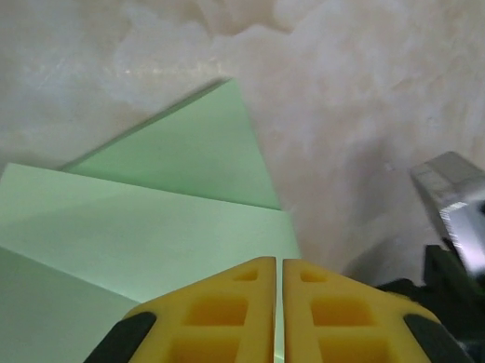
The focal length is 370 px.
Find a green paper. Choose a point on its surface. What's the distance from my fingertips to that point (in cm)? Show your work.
Where the fingertips would meet: pixel (280, 276), depth ≈ 9.4 cm
Green paper: pixel (139, 242), depth ≈ 11.5 cm
Ahead = object depth - fingertip depth = 11.5 - 9.4 = 2.1 cm
Right of the fingertips ≈ -4.4 cm
Down from the fingertips ≈ -0.3 cm
Total distance = √(ahead² + right² + down²) = √(2.1² + (-4.4)² + (-0.3)²) = 4.9 cm
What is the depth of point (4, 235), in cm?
9.1
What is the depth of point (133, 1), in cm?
10.1
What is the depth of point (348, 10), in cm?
16.2
